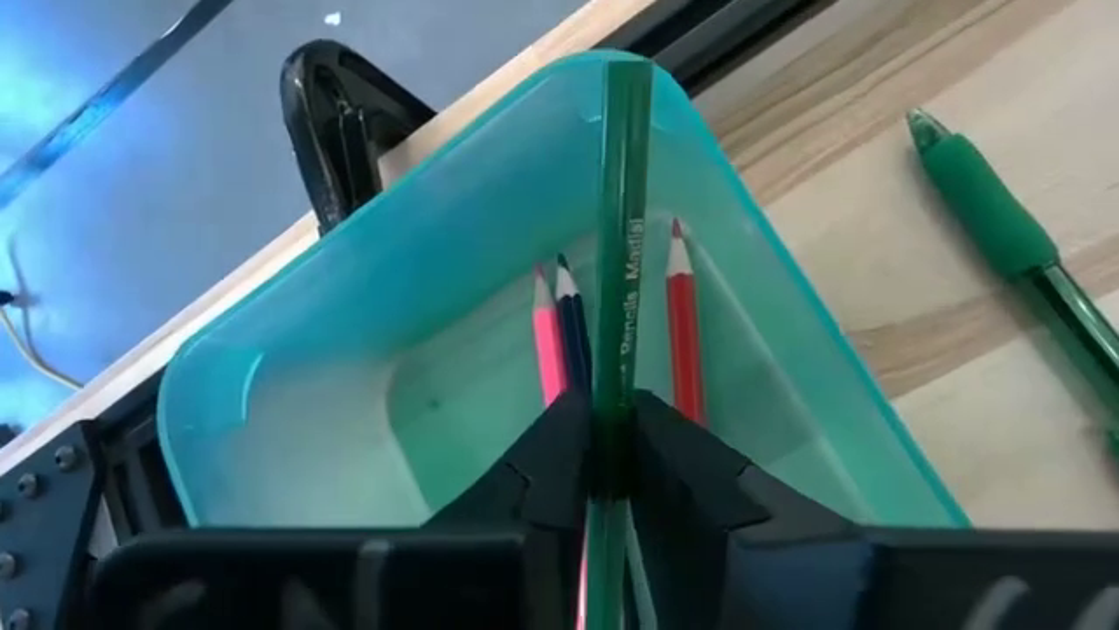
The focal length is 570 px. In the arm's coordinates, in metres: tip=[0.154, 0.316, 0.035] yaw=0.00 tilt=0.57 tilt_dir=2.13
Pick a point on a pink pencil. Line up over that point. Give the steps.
Pink pencil: pixel (551, 352)
Spot straight below the gripper: (657, 411)
Offset right in the picture ≈ -0.028 m
Offset up in the picture ≈ 0.016 m
Picture right, in the arm's axes = (cos(yaw), sin(yaw)) = (cos(0.00), sin(0.00)) = (1.000, 0.000)
Picture up, in the arm's axes = (-sin(yaw), cos(yaw)) = (0.000, 1.000)
Move = offset right × picture right + offset up × picture up = -0.028 × (1.000, 0.000) + 0.016 × (0.000, 1.000) = (-0.028, 0.016) m
New position = tip + move = (0.154, 0.316) + (-0.028, 0.016) = (0.126, 0.332) m
Length of the move = √((-0.028)² + 0.016²) = 0.032 m
Lined up before moving (within 0.02 m)? 0.032 ≥ 0.02, so no
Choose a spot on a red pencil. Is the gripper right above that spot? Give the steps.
Red pencil: pixel (681, 324)
Spot straight below the gripper: (657, 411)
Offset right in the picture ≈ 0.008 m
Offset up in the picture ≈ 0.022 m
Picture right, in the arm's axes = (cos(yaw), sin(yaw)) = (cos(0.00), sin(0.00)) = (1.000, 0.000)
Picture up, in the arm's axes = (-sin(yaw), cos(yaw)) = (0.000, 1.000)
Move = offset right × picture right + offset up × picture up = 0.008 × (1.000, 0.000) + 0.022 × (0.000, 1.000) = (0.008, 0.022) m
New position = tip + move = (0.154, 0.316) + (0.008, 0.022) = (0.162, 0.338) m
Length of the move = √(0.008² + 0.022²) = 0.023 m
Lined up (within 0.02 m)? 0.023 ≥ 0.02, so no
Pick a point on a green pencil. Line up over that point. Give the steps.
Green pencil: pixel (621, 247)
Spot straight below the gripper: (657, 411)
Offset right in the picture ≈ 0.008 m, after correcting for the viewing angle (in raw pixels, the point is left of the landing spot)
Offset up in the picture ≈ 0.026 m
Picture right, in the arm's axes = (cos(yaw), sin(yaw)) = (cos(0.00), sin(0.00)) = (1.000, 0.000)
Picture up, in the arm's axes = (-sin(yaw), cos(yaw)) = (0.000, 1.000)
Move = offset right × picture right + offset up × picture up = 0.008 × (1.000, 0.000) + 0.026 × (0.000, 1.000) = (0.008, 0.026) m
New position = tip + move = (0.154, 0.316) + (0.008, 0.026) = (0.162, 0.342) m
Length of the move = √(0.008² + 0.026²) = 0.027 m
Lined up before moving (within 0.02 m)? 0.027 ≥ 0.02, so no
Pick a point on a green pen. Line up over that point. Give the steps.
Green pen: pixel (1006, 230)
Spot straight below the gripper: (657, 411)
Offset right in the picture ≈ 0.082 m
Offset up in the picture ≈ 0.041 m
Picture right, in the arm's axes = (cos(yaw), sin(yaw)) = (cos(0.00), sin(0.00)) = (1.000, 0.000)
Picture up, in the arm's axes = (-sin(yaw), cos(yaw)) = (0.000, 1.000)
Move = offset right × picture right + offset up × picture up = 0.082 × (1.000, 0.000) + 0.041 × (0.000, 1.000) = (0.082, 0.041) m
New position = tip + move = (0.154, 0.316) + (0.082, 0.041) = (0.236, 0.357) m
Length of the move = √(0.082² + 0.041²) = 0.092 m
Lined up before moving (within 0.02 m)? 0.092 ≥ 0.02, so no
